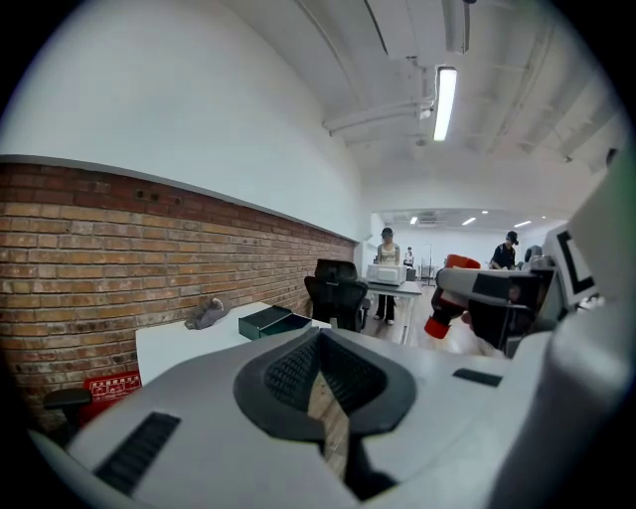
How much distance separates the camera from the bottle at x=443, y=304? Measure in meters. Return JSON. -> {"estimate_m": 0.13}
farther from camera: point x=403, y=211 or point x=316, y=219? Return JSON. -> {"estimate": "point x=403, y=211"}
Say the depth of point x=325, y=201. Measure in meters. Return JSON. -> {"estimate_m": 1.68}
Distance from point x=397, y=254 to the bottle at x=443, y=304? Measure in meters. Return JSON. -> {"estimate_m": 2.49}
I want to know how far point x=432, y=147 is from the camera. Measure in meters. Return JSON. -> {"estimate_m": 2.04}
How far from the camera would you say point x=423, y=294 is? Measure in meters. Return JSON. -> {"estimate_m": 4.28}
